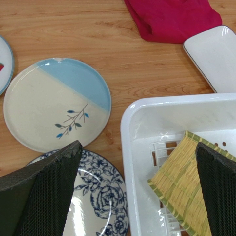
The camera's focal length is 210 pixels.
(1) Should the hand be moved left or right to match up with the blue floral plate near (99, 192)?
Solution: left
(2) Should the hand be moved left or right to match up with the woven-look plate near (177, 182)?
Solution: right
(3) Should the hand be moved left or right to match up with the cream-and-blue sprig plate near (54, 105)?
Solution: left
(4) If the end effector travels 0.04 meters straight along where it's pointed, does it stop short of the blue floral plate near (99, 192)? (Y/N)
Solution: Y
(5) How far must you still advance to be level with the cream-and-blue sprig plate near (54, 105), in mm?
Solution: 217
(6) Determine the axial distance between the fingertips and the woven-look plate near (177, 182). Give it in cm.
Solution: 8.1
